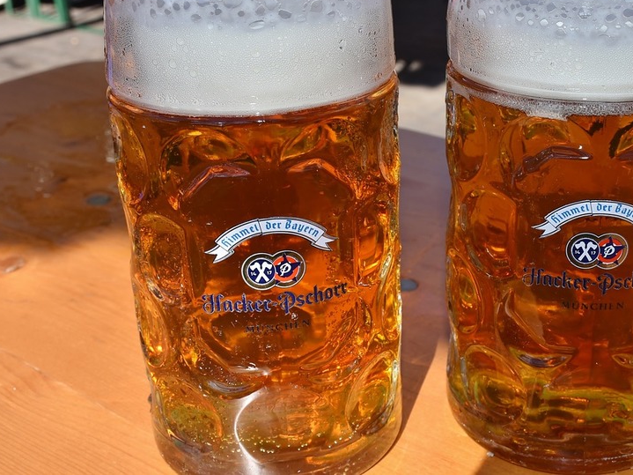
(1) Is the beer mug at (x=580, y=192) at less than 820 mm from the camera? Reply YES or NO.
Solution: YES
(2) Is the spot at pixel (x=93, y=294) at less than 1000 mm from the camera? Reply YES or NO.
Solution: YES
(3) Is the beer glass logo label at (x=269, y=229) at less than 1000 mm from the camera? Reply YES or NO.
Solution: YES
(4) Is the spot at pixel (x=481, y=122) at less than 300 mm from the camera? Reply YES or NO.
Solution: NO
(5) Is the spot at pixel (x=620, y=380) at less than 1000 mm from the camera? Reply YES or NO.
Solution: YES
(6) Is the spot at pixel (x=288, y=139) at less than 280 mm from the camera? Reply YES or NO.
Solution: NO
